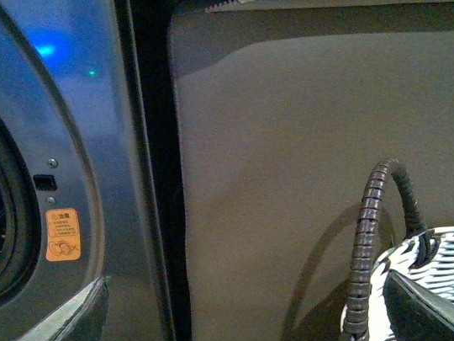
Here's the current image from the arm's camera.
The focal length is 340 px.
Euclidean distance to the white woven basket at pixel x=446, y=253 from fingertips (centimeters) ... 28
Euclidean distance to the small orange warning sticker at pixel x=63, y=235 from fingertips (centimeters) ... 27
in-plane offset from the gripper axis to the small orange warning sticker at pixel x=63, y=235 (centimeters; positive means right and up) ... (-15, -12)
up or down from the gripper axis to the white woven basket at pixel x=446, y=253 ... down
